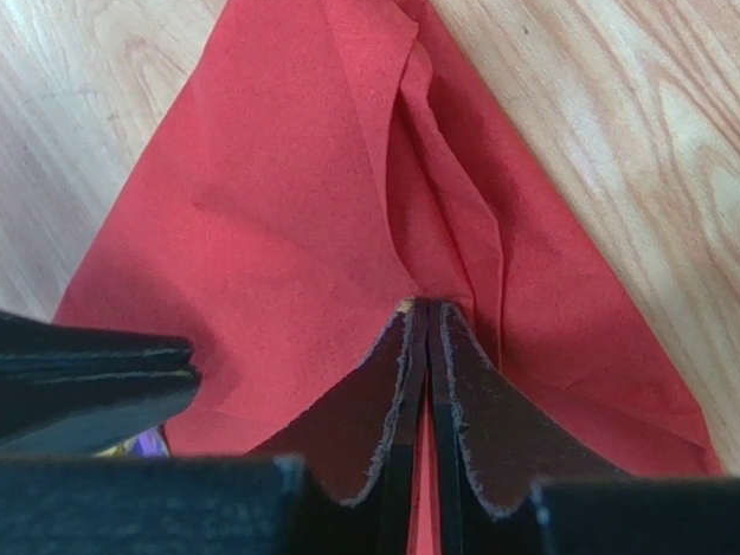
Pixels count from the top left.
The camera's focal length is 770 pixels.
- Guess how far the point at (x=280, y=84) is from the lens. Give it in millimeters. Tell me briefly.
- The camera is separated from the point at (x=280, y=84) by 148 mm.
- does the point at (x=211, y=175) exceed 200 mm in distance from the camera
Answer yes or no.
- No.
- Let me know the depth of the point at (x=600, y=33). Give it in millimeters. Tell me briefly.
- Looking through the camera, the point at (x=600, y=33) is about 114 mm away.
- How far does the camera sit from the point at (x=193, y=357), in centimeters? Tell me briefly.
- Seen from the camera, the point at (x=193, y=357) lies at a depth of 19.3 cm.
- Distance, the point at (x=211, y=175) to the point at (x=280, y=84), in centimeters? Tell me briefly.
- From the point at (x=211, y=175) to the point at (x=280, y=84) it is 2.9 cm.
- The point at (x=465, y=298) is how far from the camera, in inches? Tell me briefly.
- The distance from the camera to the point at (x=465, y=298) is 5.5 in.
